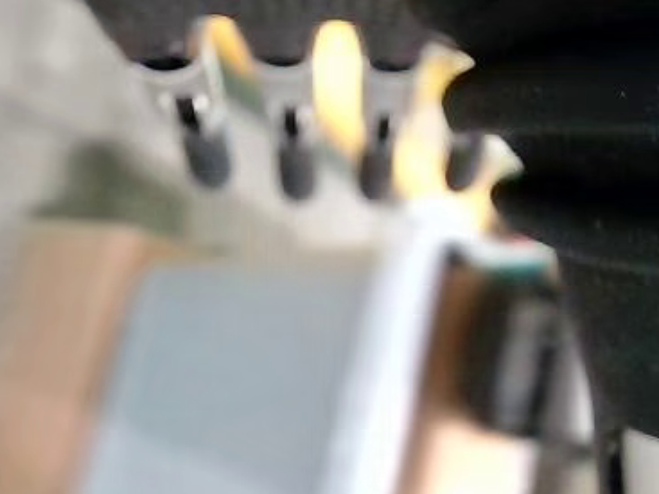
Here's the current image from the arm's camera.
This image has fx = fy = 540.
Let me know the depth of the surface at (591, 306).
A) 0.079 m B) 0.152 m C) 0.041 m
A
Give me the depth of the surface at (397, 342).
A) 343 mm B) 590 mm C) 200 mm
A
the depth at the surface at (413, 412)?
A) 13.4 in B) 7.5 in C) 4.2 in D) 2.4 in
A
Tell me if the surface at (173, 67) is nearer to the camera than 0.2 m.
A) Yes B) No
A
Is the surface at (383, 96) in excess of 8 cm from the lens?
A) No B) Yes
B
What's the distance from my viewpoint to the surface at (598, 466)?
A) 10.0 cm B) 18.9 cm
A
